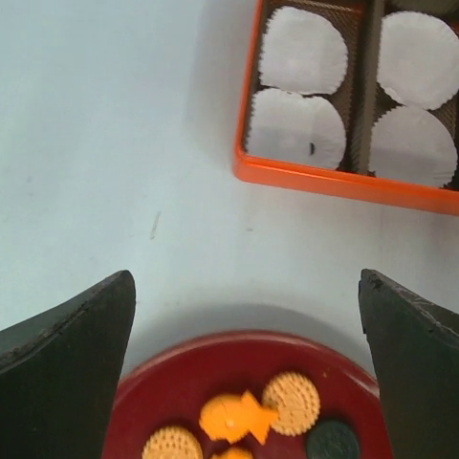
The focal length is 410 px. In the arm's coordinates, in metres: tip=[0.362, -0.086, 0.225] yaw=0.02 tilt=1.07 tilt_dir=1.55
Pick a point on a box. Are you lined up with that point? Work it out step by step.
Box: at (417, 196)
Where the gripper would land if lowered straight down: (228, 296)
Offset right in the picture ≈ 0.156 m
Offset up in the picture ≈ 0.081 m
Picture right, in the arm's axes = (cos(yaw), sin(yaw)) = (cos(0.02), sin(0.02)) = (1.000, 0.020)
Picture up, in the arm's axes = (-sin(yaw), cos(yaw)) = (-0.020, 1.000)
Move = offset right * picture right + offset up * picture up = 0.156 * (1.000, 0.020) + 0.081 * (-0.020, 1.000) = (0.154, 0.084) m
Target = tip + move = (0.362, -0.086) + (0.154, 0.084) = (0.516, -0.002) m
Distance to move = sqrt(0.154^2 + 0.084^2) = 0.175 m
Lined up (within 0.02 m)? 0.175 >= 0.02, so no
